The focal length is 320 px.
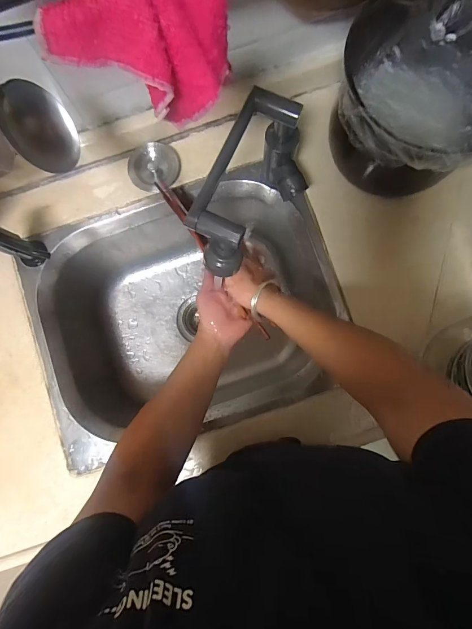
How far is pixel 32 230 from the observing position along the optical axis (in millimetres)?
559

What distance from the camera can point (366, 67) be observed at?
1.300ft

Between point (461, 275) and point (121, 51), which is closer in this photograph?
point (121, 51)

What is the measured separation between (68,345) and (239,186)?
0.412 m

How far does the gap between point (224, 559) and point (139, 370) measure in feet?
1.355

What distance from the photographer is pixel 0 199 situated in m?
0.565

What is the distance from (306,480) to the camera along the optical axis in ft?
1.457

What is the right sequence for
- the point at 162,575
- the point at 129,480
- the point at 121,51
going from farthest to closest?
the point at 129,480, the point at 121,51, the point at 162,575

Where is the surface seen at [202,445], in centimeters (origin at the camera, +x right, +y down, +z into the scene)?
(-5.3, 20.9, 51.4)

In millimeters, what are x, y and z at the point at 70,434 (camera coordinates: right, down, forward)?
(-268, 194, 522)

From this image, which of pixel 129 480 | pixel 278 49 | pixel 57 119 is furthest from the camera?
pixel 278 49

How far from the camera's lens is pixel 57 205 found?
55.8 centimetres

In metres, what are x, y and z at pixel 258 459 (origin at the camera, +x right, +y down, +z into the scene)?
(0.032, 0.206, 0.456)

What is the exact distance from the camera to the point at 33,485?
51.8 cm

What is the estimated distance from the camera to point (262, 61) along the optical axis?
52.6 cm

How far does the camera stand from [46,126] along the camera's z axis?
0.373 meters

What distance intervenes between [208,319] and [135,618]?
0.326 metres

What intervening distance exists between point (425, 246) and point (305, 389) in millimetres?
309

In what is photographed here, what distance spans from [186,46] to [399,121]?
29.0 centimetres

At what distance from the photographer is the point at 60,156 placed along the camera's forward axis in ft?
1.269

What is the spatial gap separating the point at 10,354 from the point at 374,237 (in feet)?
2.081

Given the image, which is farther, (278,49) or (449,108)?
(278,49)

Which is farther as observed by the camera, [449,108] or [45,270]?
[45,270]
